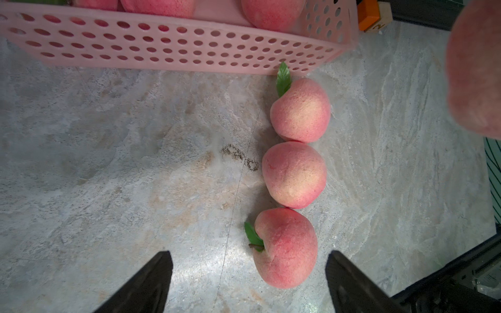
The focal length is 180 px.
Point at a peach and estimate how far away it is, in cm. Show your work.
Position in the image: (294, 170)
Edges: (269, 149), (317, 197)
Span in pixels = sqrt((317 - 269)**2 + (197 - 149)**2) = 68 px
Physical span ~ 7.4 cm
Depth = focal length * physical span / span in pixels = 180 * 7.4 / 68 = 19.6 cm
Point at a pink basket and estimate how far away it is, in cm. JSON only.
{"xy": [68, 36], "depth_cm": 13.8}
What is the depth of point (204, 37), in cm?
16.2
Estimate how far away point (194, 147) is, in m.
0.218
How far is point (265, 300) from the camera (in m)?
0.241
